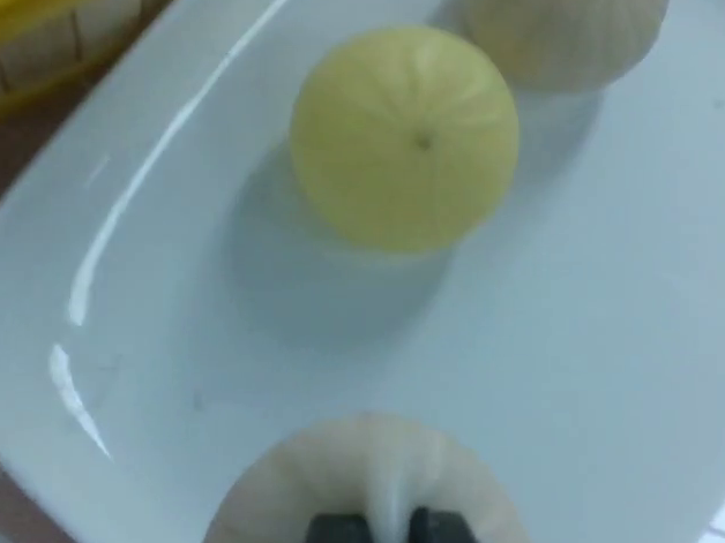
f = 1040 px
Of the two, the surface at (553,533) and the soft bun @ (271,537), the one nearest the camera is the soft bun @ (271,537).
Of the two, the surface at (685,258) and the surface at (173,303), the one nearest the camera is the surface at (173,303).
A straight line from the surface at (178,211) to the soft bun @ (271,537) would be 13 cm long.
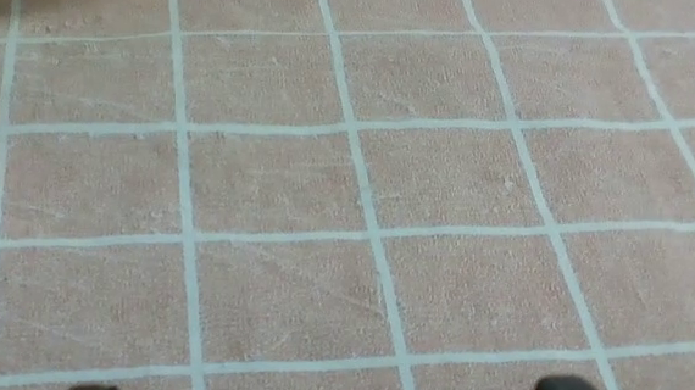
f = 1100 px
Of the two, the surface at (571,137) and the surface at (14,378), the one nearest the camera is the surface at (14,378).
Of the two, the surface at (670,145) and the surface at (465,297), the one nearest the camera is the surface at (465,297).
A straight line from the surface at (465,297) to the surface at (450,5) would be 12 cm long.
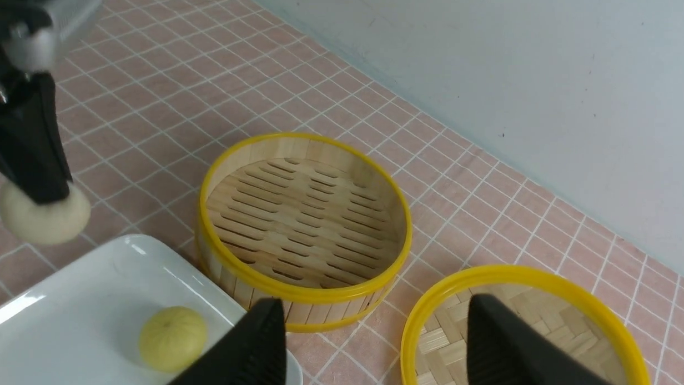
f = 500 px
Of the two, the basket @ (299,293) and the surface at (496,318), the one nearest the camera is the surface at (496,318).
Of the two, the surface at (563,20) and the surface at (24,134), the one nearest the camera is the surface at (24,134).
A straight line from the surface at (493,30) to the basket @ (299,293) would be 46 cm long.
